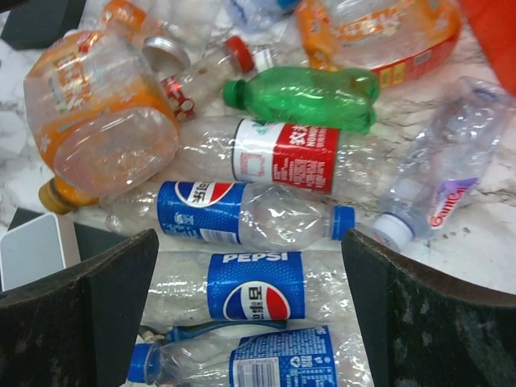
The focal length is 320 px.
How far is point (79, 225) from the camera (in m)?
0.33
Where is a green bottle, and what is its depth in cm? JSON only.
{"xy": [282, 94], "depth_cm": 30.2}
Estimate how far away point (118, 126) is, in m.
0.23
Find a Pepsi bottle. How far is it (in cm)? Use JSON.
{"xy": [260, 217], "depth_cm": 26.4}
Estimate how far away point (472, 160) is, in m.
0.27
